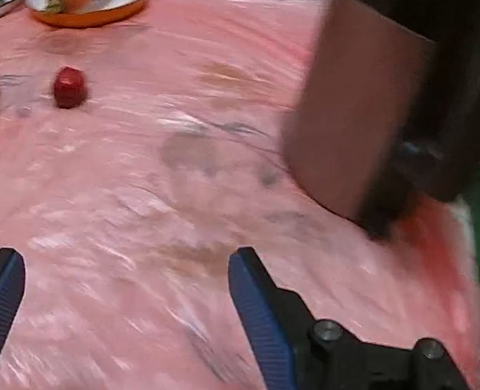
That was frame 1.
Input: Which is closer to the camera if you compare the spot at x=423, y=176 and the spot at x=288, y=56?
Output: spot at x=423, y=176
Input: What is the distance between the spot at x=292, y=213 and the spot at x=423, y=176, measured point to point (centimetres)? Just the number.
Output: 10.5
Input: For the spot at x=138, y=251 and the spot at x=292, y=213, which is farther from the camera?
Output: spot at x=292, y=213
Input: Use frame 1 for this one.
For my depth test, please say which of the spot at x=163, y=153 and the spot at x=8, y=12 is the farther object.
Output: spot at x=8, y=12
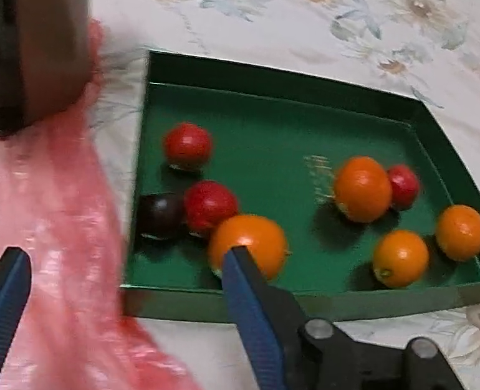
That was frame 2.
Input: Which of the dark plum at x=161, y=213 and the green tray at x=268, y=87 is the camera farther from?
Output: green tray
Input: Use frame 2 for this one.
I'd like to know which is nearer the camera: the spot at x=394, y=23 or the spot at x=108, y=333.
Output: spot at x=108, y=333
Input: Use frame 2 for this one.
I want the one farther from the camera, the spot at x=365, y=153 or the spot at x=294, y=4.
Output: spot at x=294, y=4
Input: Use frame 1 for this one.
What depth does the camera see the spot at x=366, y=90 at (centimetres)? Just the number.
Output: 23.7
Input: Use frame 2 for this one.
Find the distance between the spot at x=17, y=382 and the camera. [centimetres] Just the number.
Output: 12.6
